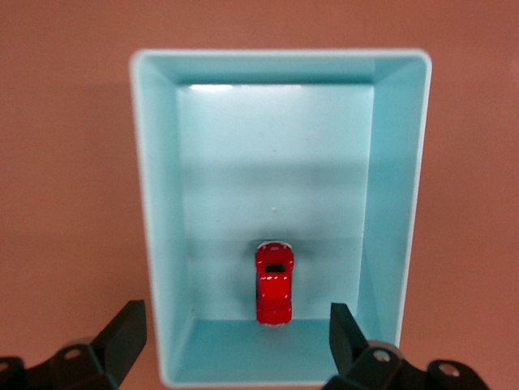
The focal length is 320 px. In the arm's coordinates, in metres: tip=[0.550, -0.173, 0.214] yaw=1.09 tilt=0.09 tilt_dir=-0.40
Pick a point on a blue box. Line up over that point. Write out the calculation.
Blue box: at (293, 146)
Where the gripper would land: (249, 209)
Offset right in the image ≈ 0.052 m
Offset up in the image ≈ 0.073 m
Image right, in the arm's axes = (cos(yaw), sin(yaw)) = (cos(1.09), sin(1.09)) = (0.462, 0.887)
Image up, in the arm's axes = (-sin(yaw), cos(yaw)) = (-0.887, 0.462)
Move = offset right * image right + offset up * image up = 0.052 * (0.462, 0.887) + 0.073 * (-0.887, 0.462) = (-0.041, 0.080) m
Target = tip + move = (0.550, -0.173) + (-0.041, 0.080) = (0.509, -0.093) m
Distance to move = sqrt((-0.041)^2 + 0.080^2) = 0.090 m
Lined up already (within 0.02 m)? 0.090 >= 0.02, so no
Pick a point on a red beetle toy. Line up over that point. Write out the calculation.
Red beetle toy: at (274, 255)
Where the gripper would land: (249, 209)
Offset right in the image ≈ 0.029 m
Offset up in the image ≈ -0.050 m
Image right, in the arm's axes = (cos(yaw), sin(yaw)) = (cos(1.09), sin(1.09)) = (0.462, 0.887)
Image up, in the arm's axes = (-sin(yaw), cos(yaw)) = (-0.887, 0.462)
Move = offset right * image right + offset up * image up = 0.029 * (0.462, 0.887) + (-0.050) * (-0.887, 0.462) = (0.058, 0.003) m
Target = tip + move = (0.550, -0.173) + (0.058, 0.003) = (0.608, -0.170) m
Distance to move = sqrt(0.058^2 + 0.003^2) = 0.058 m
Lined up already (within 0.02 m)? 0.058 >= 0.02, so no
